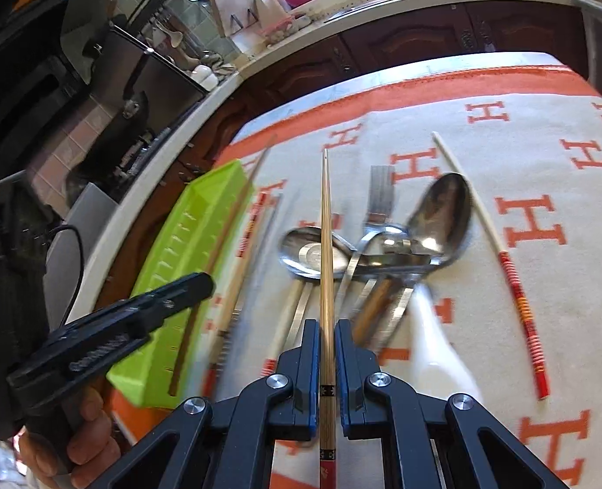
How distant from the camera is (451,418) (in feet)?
0.177

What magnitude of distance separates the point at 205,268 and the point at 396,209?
0.199 m

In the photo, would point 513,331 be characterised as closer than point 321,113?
Yes

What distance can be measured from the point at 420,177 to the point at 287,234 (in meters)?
0.124

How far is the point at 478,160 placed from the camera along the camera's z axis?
184 mm

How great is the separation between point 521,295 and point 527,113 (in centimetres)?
21.2

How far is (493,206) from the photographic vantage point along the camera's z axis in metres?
0.156

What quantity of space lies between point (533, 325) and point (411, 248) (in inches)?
3.67

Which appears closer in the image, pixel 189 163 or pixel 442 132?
pixel 442 132

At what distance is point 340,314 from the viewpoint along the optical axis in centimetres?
17.8

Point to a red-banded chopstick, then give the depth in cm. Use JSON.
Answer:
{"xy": [522, 304], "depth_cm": 11.0}

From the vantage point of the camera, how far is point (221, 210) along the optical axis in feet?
0.972

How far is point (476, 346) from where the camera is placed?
11.7cm

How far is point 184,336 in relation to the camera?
0.239 m

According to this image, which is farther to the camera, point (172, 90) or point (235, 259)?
point (172, 90)

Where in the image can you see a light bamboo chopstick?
(326,234)

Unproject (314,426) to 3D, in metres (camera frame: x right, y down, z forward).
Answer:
(0.003, 0.050, 0.062)

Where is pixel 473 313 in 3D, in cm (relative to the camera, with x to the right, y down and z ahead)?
(10.0, 3.9, 12.8)

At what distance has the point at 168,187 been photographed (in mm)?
559
